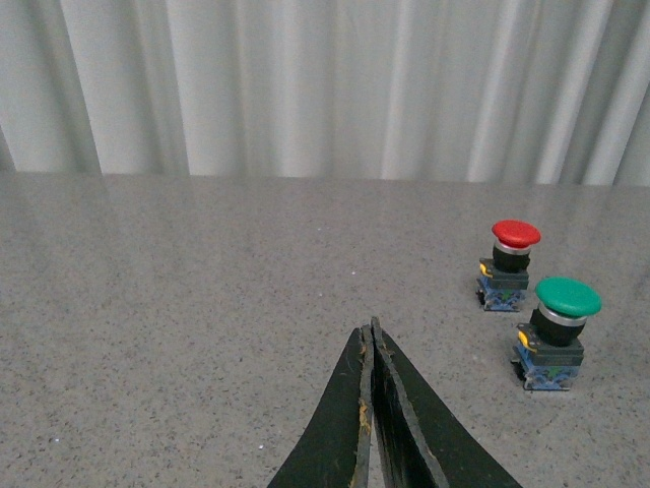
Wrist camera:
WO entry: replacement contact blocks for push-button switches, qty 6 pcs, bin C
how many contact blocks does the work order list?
The work order lists 6 pcs.
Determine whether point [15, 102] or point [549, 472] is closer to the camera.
Point [549, 472].
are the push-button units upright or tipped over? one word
Upright
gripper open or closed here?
Closed, fingertips together
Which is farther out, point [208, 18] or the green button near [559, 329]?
Point [208, 18].
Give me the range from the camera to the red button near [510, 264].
0.340 m.
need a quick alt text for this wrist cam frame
A gripper points across a speckled grey surface with a red and a green push button on the right.
